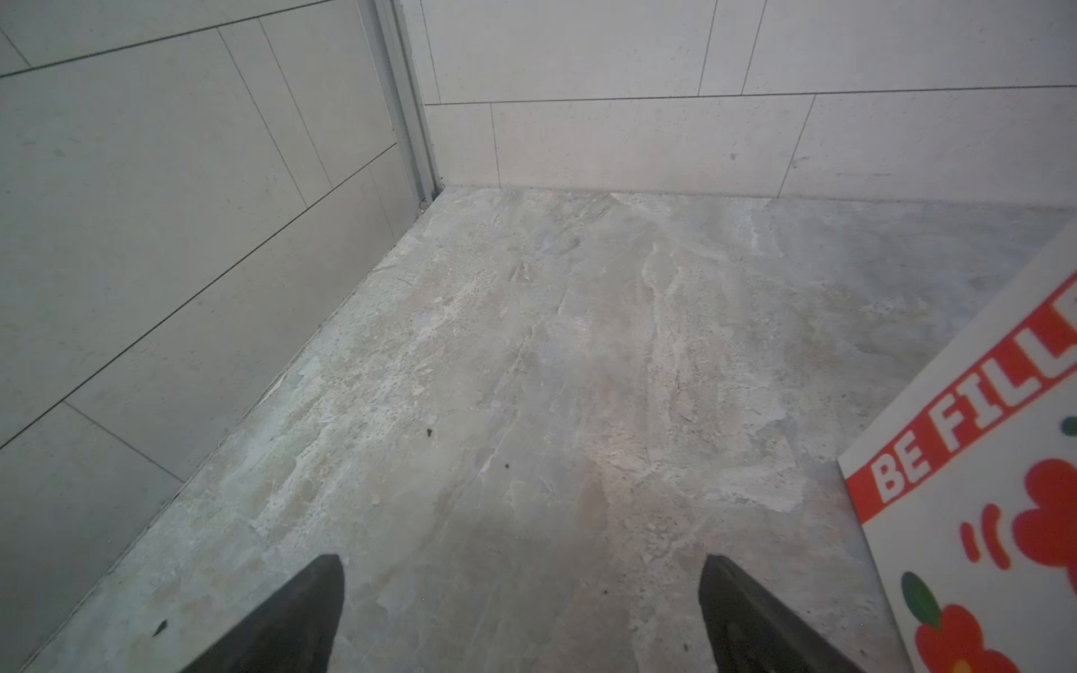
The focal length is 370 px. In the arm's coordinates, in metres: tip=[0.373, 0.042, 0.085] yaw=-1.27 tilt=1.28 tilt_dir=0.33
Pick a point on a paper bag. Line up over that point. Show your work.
Paper bag: pixel (961, 554)
Spot straight below the gripper: (536, 651)
Gap right in the image ≈ 0.141 m
Gap up in the image ≈ 0.013 m
Image right, in the arm's axes = (cos(yaw), sin(yaw)) = (cos(-1.27), sin(-1.27)) = (0.296, -0.955)
Image up, in the arm's axes = (-sin(yaw), cos(yaw)) = (0.955, 0.296)
Move = gap right × image right + gap up × image up = 0.141 × (0.296, -0.955) + 0.013 × (0.955, 0.296) = (0.054, -0.131) m
New position = tip + move = (0.373, 0.042) + (0.054, -0.131) = (0.427, -0.089) m
Length of the move = √(0.054² + (-0.131)²) = 0.142 m
Lined up to begin with (within 0.02 m)? 0.142 ≥ 0.02, so no
